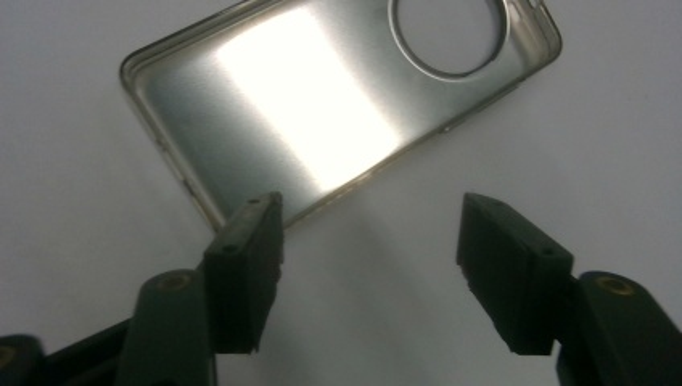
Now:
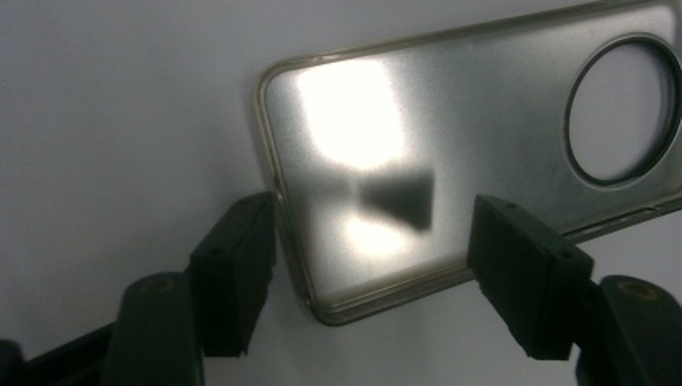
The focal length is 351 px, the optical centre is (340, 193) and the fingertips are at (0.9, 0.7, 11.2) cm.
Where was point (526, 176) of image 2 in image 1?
[387, 88]
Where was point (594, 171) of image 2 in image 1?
[450, 67]
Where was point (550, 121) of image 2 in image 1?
[384, 41]
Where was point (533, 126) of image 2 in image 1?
[369, 47]
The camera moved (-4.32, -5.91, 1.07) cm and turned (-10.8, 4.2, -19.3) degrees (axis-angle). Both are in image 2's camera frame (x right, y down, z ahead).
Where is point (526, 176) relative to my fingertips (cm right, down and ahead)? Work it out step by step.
Match in image 1: (387, 88)
Lens distortion: small
Corrected for the turn = (387, 88) rotated by (10.8, -4.2, 19.3) degrees = (409, 33)
Parallax in y = 33 - 176 = -143 px
Pixels from centre = 33 - 193 = -160 px
Depth = (focal length · move down - pixels from centre · move ahead) / parallax = (351 · (-5.91) - (-160) · 1.07) / (-143) = (-2074.41 - (-171.2)) / (-143) = -1903.21 / (-143) = 13.3 cm
Right of the camera = (x - centre x) · depth / focal length = (526 - 340) · 13.3 / 351 = 7.0 cm
Down from the camera = (y - centre y) · depth / focal length = (176 - 193) · 13.3 / 351 = -0.6 cm
Offset = (right, down, depth) - fingertips = (7.0, -0.6, 13.3) - (0.9, 0.7, 11.2) = (6.1, -1.3, 2.1) cm
Between the fingers? no
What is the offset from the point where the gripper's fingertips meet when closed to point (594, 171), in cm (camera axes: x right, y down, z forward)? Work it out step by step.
Match in image 1: (450, 67)
Lens distortion: small
Corrected for the turn = (450, 67) rotated by (10.8, -4.2, 19.3) degrees = (479, 35)
Parallax in y = 35 - 171 = -136 px
Pixels from centre = 35 - 193 = -158 px
Depth = (focal length · move down - pixels from centre · move ahead) / parallax = (351 · (-5.91) - (-158) · 1.07) / (-136) = (-2074.41 - (-169.06)) / (-136) = -1905.35 / (-136) = 14.0 cm
Right of the camera = (x - centre x) · depth / focal length = (594 - 340) · 14.0 / 351 = 10.1 cm
Down from the camera = (y - centre y) · depth / focal length = (171 - 193) · 14.0 / 351 = -0.9 cm
Offset = (right, down, depth) - fingertips = (10.1, -0.9, 14.0) - (0.9, 0.7, 11.2) = (9.2, -1.6, 2.8) cm
Between the fingers? no
